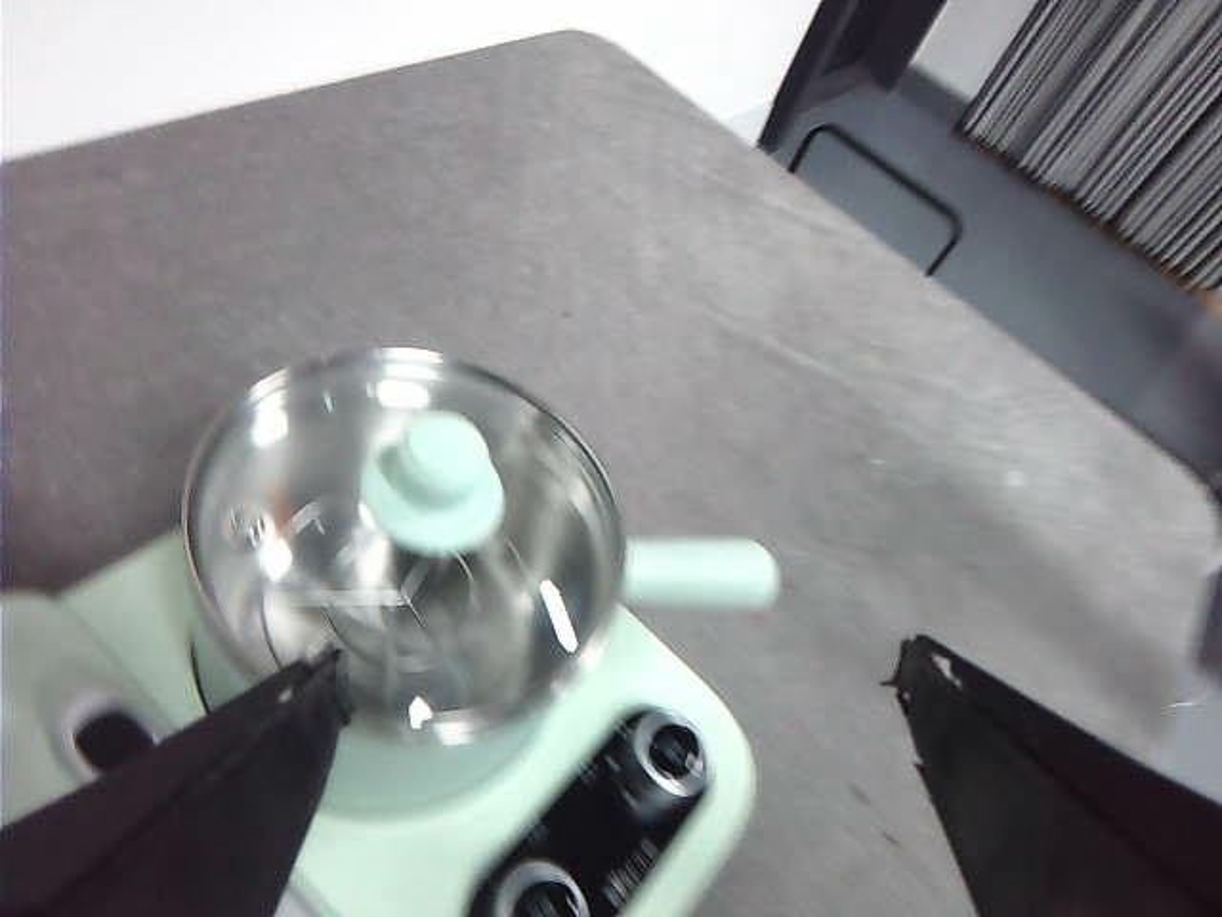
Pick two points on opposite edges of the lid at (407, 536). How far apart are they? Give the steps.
Real size ~ 15.4 cm
Opposite edges: (193, 461), (609, 608)
Size in pixels = sqrt((609 - 193)**2 + (608 - 461)**2) = 441 px
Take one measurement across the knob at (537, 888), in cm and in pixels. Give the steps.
Real size ~ 2.9 cm
Opposite edges: (499, 888), (579, 888)
Size in pixels = 579 - 499 = 80 px
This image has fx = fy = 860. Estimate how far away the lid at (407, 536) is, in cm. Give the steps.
Distance from the camera = focal length * real size / size in pixels = 860 * 15.4 / 441 = 30.0 cm
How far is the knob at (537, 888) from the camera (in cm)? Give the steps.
Distance from the camera = focal length * real size / size in pixels = 860 * 2.9 / 80 = 31.2 cm
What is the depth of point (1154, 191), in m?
2.887
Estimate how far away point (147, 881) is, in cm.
8.0
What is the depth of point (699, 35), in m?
1.150
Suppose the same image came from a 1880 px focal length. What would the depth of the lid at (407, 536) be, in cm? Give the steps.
Distance from the camera = focal length * real size / size in pixels = 1880 * 15.4 / 441 = 65.7 cm
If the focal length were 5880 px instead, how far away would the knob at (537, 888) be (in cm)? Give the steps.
Distance from the camera = focal length * real size / size in pixels = 5880 * 2.9 / 80 = 213.2 cm
